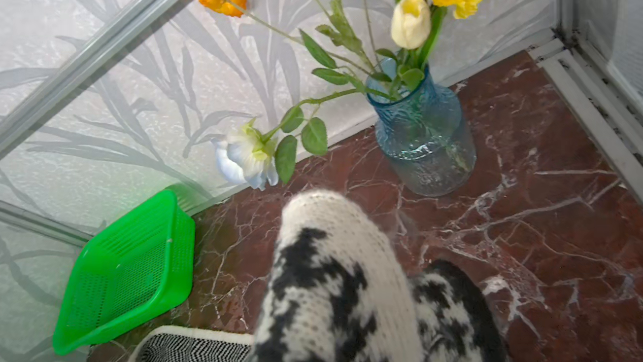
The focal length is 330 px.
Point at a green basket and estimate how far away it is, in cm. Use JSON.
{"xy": [132, 270], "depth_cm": 86.7}
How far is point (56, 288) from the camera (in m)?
0.85
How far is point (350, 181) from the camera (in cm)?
62.9
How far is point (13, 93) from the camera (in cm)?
58.3
